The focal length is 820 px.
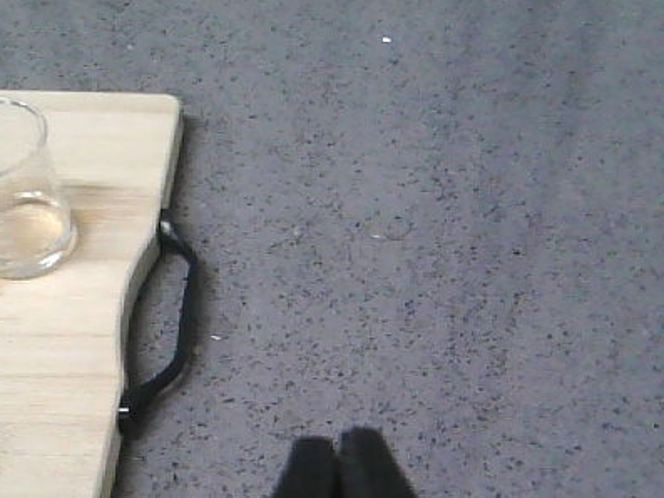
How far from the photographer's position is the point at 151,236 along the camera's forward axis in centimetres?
36.6

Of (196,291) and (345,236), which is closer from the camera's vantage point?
(196,291)

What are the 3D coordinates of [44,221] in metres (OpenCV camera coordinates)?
(-0.121, -0.012, 0.350)

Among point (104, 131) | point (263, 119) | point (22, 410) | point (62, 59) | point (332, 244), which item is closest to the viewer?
point (22, 410)

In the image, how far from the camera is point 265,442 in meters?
0.315

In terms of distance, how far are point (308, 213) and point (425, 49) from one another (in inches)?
6.10

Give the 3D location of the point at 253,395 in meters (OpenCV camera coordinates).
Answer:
(-0.032, 0.059, 0.330)

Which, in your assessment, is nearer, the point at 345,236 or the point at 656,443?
the point at 656,443

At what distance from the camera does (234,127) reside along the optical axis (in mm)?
443

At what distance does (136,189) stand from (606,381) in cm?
22.6

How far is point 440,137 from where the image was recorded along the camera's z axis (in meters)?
0.440

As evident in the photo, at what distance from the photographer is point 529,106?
46.0 centimetres

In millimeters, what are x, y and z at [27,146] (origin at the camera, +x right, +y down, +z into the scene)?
(-132, -45, 362)

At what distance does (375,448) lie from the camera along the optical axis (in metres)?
0.108

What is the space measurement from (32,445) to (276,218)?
0.157 metres

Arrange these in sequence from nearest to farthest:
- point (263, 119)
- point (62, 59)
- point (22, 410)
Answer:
point (22, 410)
point (263, 119)
point (62, 59)

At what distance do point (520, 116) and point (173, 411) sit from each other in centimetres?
25.2

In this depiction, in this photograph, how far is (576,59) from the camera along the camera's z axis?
1.610 feet

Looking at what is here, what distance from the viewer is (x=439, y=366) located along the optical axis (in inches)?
13.41

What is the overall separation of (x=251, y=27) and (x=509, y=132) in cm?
17.4

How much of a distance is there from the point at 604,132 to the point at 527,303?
13.3cm

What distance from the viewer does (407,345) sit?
0.348 m

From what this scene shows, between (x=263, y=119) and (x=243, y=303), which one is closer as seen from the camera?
(x=243, y=303)
